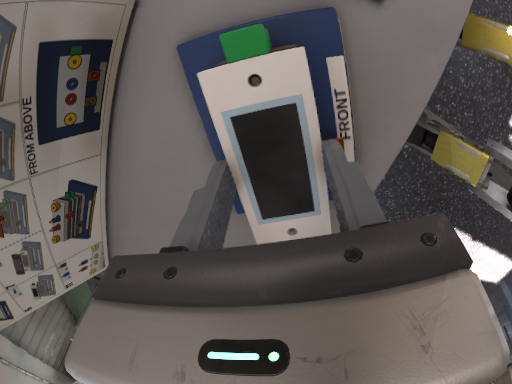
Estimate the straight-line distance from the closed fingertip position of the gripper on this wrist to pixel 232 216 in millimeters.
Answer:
152

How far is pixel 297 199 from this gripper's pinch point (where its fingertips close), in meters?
0.027

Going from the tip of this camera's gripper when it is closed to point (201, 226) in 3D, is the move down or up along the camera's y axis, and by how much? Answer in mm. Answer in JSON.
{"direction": "down", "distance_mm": 32}

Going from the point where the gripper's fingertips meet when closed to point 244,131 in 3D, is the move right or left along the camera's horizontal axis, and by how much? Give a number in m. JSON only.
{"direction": "left", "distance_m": 0.019}

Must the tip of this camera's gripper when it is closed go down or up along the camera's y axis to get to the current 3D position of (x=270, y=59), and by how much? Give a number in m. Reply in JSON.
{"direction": "up", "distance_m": 0.048}

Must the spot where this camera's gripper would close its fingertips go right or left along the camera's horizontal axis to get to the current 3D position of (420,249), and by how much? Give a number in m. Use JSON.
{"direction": "right", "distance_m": 0.027}

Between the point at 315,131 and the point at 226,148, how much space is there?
0.167 ft

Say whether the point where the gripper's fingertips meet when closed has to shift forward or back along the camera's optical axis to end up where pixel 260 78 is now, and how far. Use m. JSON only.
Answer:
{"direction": "back", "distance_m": 0.030}

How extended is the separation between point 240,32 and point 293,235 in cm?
13.6

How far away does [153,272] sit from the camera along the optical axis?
6.9 centimetres

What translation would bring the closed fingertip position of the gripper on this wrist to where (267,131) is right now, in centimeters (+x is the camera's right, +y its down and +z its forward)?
(-0.7, -1.6, -1.7)

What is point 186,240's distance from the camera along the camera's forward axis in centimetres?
9.7

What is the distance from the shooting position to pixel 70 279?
30.9 centimetres

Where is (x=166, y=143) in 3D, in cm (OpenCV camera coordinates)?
(-9.1, -4.9, 24.1)

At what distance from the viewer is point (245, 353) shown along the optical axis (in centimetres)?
4.2

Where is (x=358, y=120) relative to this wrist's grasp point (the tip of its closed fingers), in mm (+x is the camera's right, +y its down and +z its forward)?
(81, -48, 59)

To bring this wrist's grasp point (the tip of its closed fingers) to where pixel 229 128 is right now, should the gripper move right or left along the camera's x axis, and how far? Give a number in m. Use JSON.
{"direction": "left", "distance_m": 0.027}

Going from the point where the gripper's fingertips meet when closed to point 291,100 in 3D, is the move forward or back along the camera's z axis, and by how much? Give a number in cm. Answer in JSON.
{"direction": "back", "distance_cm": 2.8}

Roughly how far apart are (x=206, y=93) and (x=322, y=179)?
8.4 centimetres

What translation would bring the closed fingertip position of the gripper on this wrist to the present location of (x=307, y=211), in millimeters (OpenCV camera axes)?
(21, 30, 13)
